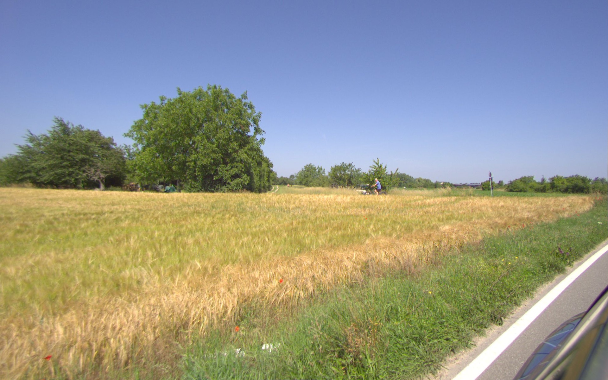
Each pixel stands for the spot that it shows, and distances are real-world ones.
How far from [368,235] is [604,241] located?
621 centimetres

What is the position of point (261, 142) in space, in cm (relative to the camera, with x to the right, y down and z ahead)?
(-365, -396, 2980)

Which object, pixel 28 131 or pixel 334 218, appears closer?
pixel 334 218

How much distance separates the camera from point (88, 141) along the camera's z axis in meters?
41.1

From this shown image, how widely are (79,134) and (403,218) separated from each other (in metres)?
42.6

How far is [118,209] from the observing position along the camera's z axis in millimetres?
16298

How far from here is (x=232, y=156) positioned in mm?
28378

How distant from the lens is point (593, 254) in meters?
6.86

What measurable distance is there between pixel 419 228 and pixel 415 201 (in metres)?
9.88

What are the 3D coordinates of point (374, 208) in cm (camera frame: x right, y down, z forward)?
(383, 108, 1624)

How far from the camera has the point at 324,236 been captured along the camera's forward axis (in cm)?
873

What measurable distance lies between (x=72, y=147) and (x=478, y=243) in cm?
4327

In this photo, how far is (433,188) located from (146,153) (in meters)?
28.1

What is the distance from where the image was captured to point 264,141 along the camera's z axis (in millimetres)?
30234

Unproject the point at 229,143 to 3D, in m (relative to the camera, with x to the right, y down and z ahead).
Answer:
(-6.84, -3.99, 30.55)

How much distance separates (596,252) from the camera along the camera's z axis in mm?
6988

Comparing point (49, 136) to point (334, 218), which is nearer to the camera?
point (334, 218)

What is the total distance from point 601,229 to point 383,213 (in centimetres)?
732

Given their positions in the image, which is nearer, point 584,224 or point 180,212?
point 584,224

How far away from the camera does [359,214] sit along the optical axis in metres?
14.3

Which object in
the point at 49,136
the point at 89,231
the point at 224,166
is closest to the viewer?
the point at 89,231

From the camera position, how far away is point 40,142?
37.2m

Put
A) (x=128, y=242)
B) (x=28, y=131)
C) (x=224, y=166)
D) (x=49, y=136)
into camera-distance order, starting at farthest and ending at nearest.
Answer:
1. (x=28, y=131)
2. (x=49, y=136)
3. (x=224, y=166)
4. (x=128, y=242)
